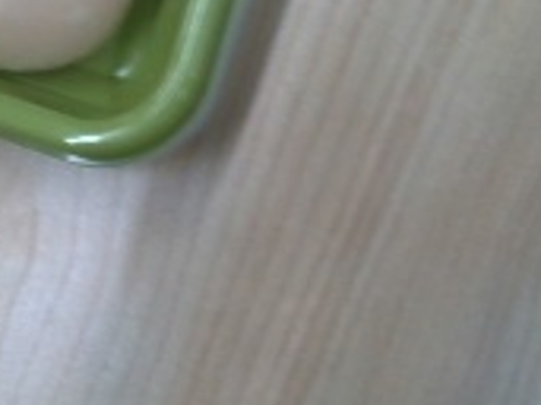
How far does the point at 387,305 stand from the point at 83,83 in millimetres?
84

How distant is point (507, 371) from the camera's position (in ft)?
0.530

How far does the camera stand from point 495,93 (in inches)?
6.30

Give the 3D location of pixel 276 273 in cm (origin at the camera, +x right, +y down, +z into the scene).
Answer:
(0.1, 1.7, 16.0)

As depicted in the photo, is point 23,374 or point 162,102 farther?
point 23,374

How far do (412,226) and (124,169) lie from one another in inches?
2.63

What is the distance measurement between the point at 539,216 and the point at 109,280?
3.85 inches

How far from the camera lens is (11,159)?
0.520 ft

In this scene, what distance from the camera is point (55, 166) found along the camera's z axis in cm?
15.9

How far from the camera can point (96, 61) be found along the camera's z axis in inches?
5.62

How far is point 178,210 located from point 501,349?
3.13 inches

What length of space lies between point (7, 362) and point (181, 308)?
4.6cm

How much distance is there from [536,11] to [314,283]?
7.5 centimetres

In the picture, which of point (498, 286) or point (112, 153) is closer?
point (112, 153)

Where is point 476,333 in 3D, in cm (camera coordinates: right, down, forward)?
(4.6, 3.0, 16.1)

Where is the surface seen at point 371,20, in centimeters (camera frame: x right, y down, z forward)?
(2.1, -4.0, 15.9)

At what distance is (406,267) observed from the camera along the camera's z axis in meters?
0.161

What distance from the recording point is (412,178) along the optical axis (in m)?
0.160

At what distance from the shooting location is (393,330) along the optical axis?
16.1 centimetres

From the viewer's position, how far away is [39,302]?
0.523ft
